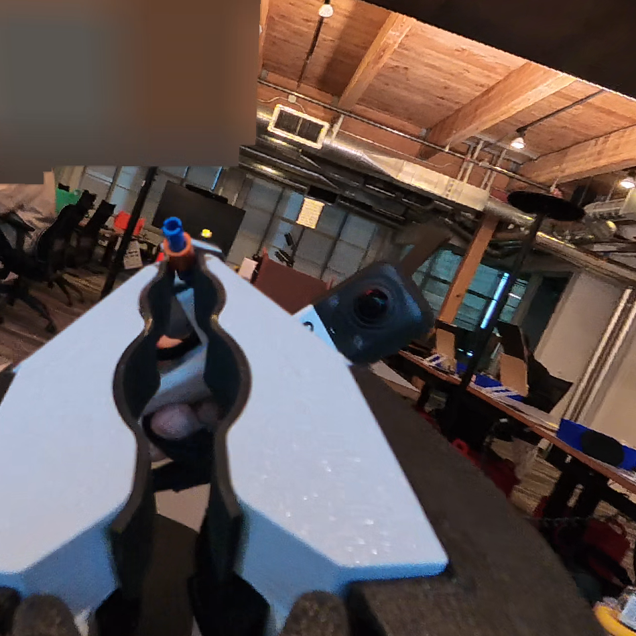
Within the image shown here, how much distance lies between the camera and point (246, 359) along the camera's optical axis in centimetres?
9.8

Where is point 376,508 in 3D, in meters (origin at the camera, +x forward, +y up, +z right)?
(0.075, -0.025, 0.007)

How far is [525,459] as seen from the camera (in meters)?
4.43

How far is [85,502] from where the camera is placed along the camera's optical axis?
67mm

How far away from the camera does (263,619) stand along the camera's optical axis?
361 mm

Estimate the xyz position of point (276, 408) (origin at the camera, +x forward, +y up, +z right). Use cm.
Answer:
(8.8, -1.5, -0.7)

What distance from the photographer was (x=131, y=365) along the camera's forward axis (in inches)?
3.71

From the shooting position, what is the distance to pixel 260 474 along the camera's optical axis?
0.251ft

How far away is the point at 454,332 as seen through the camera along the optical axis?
5.11m

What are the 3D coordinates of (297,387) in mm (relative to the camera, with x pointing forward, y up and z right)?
(94, -12, -4)

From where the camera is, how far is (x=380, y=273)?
29.0cm

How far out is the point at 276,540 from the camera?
2.72 inches
